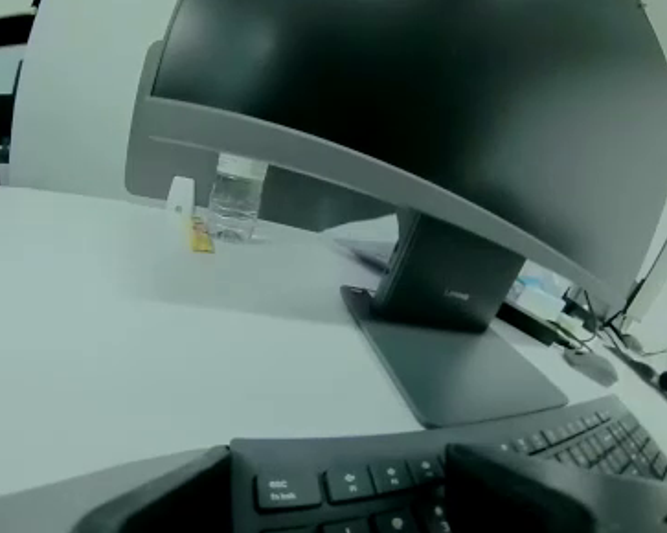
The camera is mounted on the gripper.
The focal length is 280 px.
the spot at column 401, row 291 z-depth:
0.26 m
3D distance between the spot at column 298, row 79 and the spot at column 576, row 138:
0.20 m
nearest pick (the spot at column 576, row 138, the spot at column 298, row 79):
the spot at column 298, row 79
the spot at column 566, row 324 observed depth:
0.52 m
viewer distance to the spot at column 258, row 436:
0.12 m
